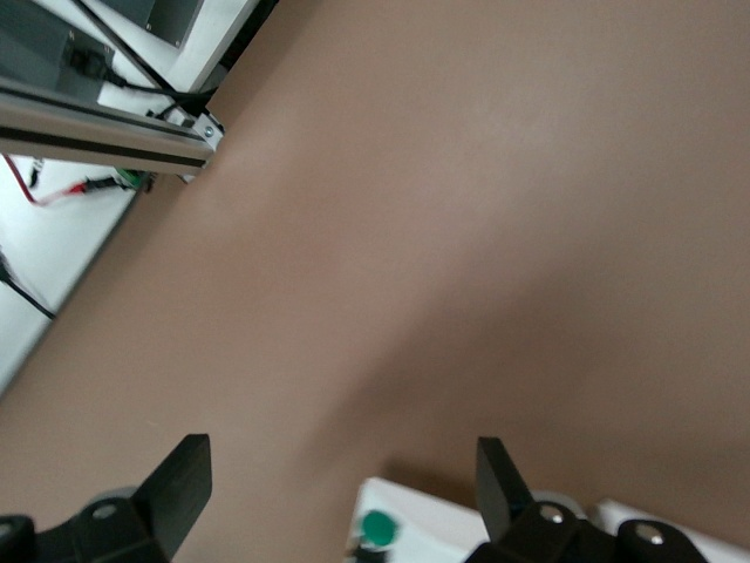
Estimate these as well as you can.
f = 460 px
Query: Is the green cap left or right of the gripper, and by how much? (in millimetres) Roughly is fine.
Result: right 14
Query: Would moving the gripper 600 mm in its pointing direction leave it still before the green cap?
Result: no
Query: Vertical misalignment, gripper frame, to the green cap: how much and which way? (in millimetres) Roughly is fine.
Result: down 213
